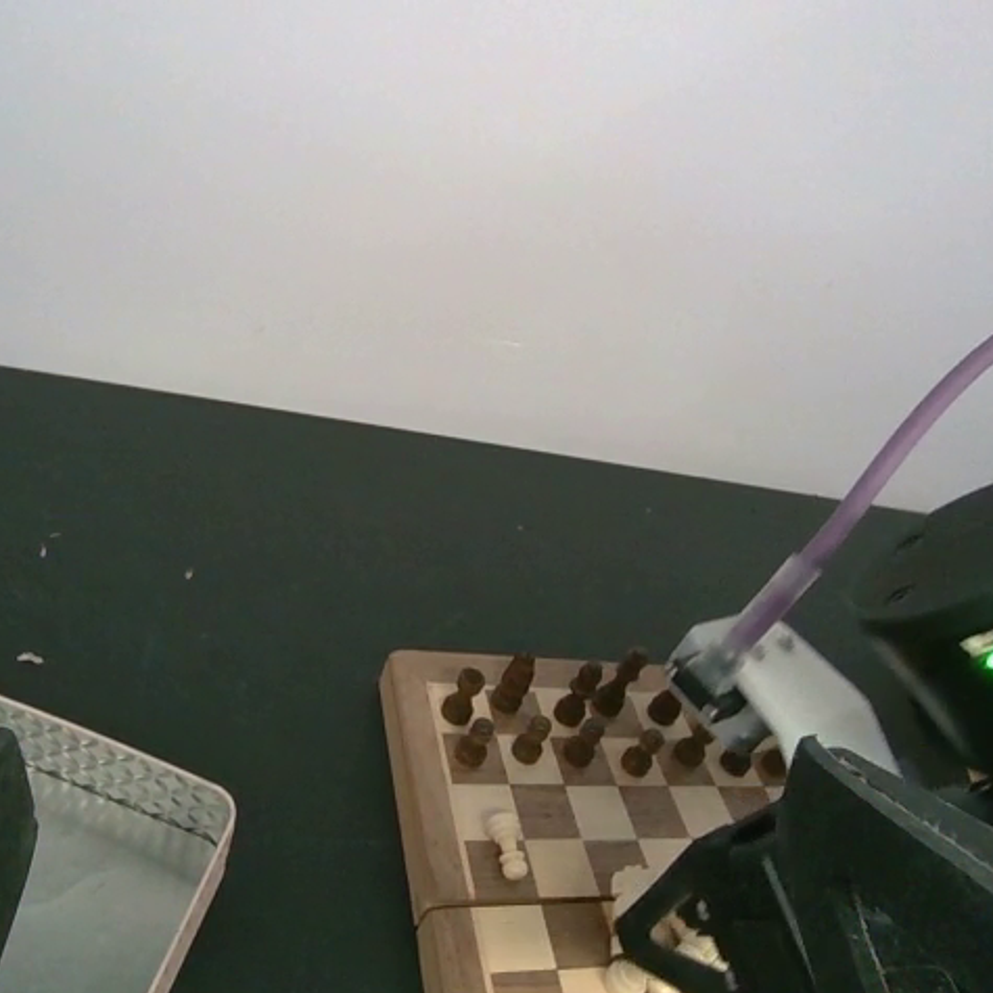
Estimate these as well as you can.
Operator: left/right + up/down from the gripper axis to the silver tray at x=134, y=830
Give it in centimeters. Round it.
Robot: 13 centimetres to the left / 22 centimetres down
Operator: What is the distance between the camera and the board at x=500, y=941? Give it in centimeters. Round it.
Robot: 35 centimetres
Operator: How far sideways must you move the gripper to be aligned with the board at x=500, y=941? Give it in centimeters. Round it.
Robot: 4 centimetres to the right
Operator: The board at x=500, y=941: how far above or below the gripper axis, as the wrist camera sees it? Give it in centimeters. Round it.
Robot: 25 centimetres down
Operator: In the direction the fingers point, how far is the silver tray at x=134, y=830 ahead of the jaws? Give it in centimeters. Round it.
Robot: 19 centimetres
